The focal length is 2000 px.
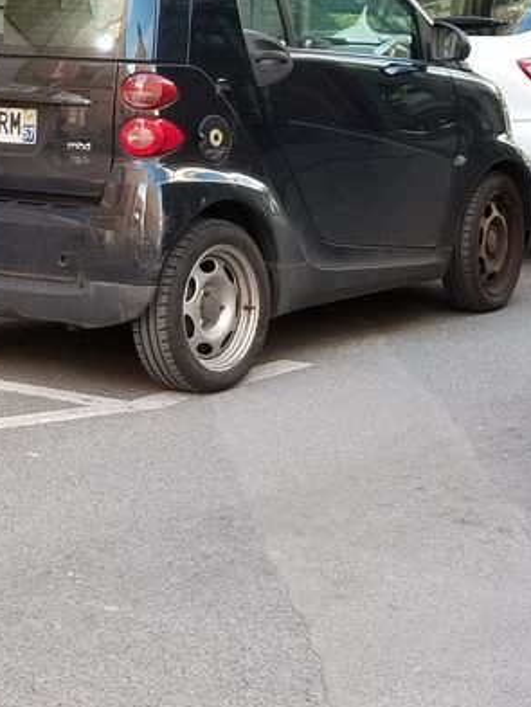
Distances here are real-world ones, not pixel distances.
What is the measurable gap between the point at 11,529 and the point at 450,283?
12.4 feet

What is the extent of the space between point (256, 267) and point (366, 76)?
1124 mm

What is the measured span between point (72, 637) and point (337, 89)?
366 cm

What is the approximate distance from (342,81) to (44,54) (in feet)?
4.51

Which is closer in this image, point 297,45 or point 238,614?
point 238,614

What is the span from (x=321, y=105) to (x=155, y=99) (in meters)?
1.04

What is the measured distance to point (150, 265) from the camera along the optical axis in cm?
703

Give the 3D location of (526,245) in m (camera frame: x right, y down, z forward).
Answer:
(1.23, -0.51, 9.41)

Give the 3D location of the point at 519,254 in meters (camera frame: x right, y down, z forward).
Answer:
(1.19, -0.46, 9.39)

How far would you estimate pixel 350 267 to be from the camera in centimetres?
812

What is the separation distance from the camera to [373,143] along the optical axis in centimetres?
818

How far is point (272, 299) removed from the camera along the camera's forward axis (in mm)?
7761

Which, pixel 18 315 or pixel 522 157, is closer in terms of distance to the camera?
pixel 18 315

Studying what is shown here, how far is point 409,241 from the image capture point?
8.53 m

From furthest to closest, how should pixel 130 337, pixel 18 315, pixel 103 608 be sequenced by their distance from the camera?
pixel 130 337, pixel 18 315, pixel 103 608

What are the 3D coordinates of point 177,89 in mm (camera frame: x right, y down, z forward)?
(-314, -942, 7099)

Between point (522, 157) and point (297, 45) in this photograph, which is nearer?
point (297, 45)

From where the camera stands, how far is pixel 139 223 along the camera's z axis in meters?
7.01

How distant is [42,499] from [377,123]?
284cm

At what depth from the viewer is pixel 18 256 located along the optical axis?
722 centimetres

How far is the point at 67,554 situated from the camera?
5.47m

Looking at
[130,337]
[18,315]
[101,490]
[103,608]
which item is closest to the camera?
[103,608]

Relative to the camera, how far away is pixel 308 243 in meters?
7.84
